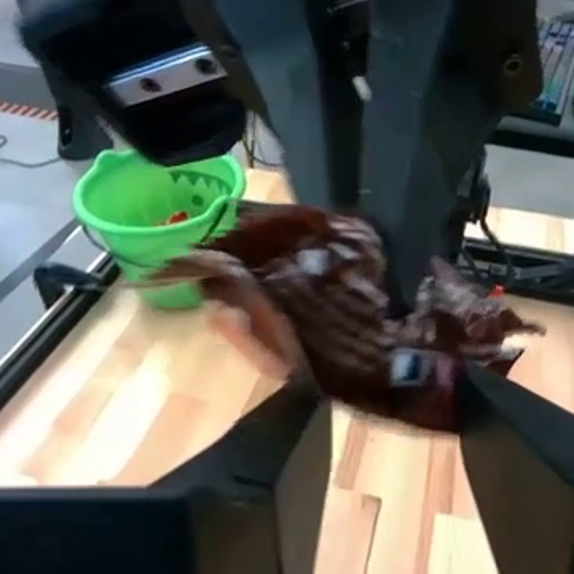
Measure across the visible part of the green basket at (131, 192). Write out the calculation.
Actual span ≈ 16.9 cm
Opposite edges: (88, 234), (227, 156)
Apparent span = √((227 − 88)² + (234 − 156)²) = 159 px
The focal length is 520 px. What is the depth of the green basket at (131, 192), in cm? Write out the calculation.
Depth = focal length × actual span / apparent span = 520 × 16.9 / 159 = 55.3 cm
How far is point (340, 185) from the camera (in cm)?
10.1
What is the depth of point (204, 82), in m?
0.153
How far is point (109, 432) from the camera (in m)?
0.461
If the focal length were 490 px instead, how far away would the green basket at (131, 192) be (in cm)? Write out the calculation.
Depth = focal length × actual span / apparent span = 490 × 16.9 / 159 = 52.1 cm
